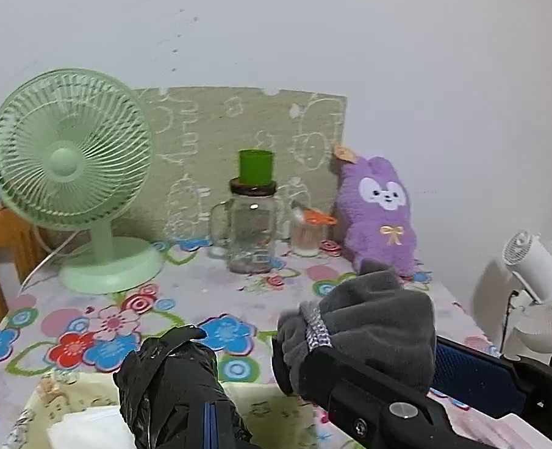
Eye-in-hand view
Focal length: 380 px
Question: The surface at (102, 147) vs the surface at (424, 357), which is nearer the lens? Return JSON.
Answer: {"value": "surface at (424, 357)"}

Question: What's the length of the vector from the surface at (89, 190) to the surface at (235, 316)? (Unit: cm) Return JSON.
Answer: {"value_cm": 24.9}

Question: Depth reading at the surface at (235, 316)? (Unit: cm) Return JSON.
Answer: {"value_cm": 48.1}

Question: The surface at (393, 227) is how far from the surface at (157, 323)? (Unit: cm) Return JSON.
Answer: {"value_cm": 41.4}

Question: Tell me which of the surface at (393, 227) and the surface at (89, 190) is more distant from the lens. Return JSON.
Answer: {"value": "surface at (393, 227)"}

